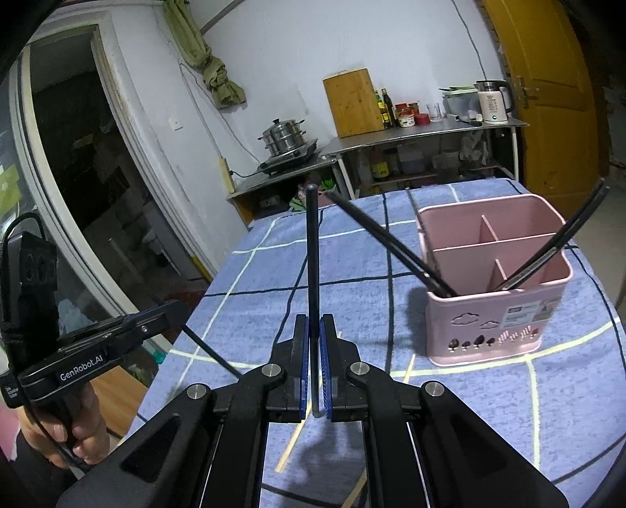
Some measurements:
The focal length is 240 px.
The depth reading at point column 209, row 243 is 1.34 m.
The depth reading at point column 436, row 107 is 1.10 m.
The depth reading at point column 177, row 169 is 1.09 m.
